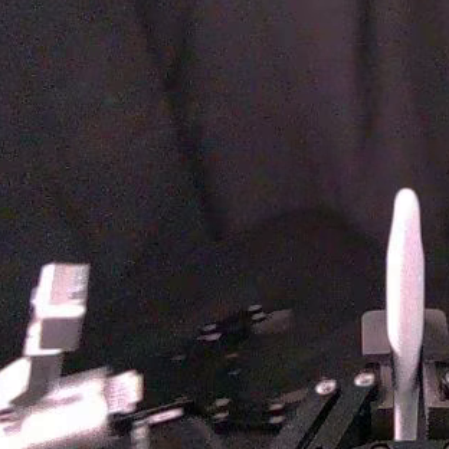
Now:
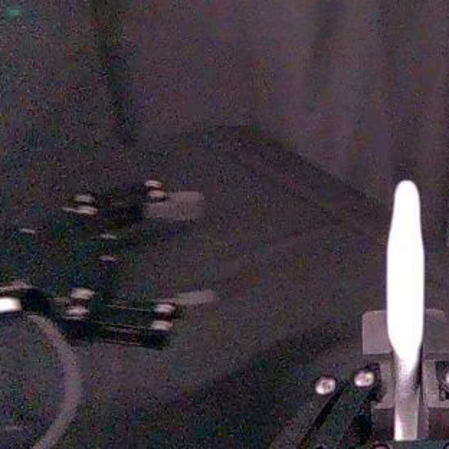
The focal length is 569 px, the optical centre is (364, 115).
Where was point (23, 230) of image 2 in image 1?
[175, 358]
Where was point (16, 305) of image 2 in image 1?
[180, 413]
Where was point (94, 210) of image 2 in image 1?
[217, 336]
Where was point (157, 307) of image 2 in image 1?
[271, 406]
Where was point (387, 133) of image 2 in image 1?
[434, 197]
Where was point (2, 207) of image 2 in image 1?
[131, 310]
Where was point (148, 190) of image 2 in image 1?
[252, 314]
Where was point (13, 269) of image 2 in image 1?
[175, 389]
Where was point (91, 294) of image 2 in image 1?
[228, 401]
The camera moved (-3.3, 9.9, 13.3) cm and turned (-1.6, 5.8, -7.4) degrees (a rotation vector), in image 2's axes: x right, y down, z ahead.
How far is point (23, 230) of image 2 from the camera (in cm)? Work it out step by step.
Match in image 1: (175, 358)
Lens distortion: small
Without the rotation = (175, 358) rotated by (1.6, -5.8, 7.4) degrees = (81, 319)
Shift in y = 319 − 230 = 89 px
Pixels from centre = 319 − 115 = 204 px
Depth = (focal length × move down − pixels from centre × move ahead) ÷ shift = (569 × 9.9 − 204 × 13.3) ÷ 89 = (5633.1 − 2713.2) ÷ 89 = 2919.9 ÷ 89 = 32.8 cm
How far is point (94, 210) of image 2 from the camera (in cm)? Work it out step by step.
Match in image 1: (217, 336)
Lens distortion: small
Without the rotation = (217, 336) rotated by (1.6, -5.8, 7.4) degrees = (128, 300)
Shift in y = 300 − 210 = 90 px
Pixels from centre = 300 − 115 = 185 px
Depth = (focal length × move down − pixels from centre × move ahead) ÷ shift = (569 × 9.9 − 185 × 13.3) ÷ 90 = (5633.1 − 2460.5) ÷ 90 = 3172.6 ÷ 90 = 35.3 cm
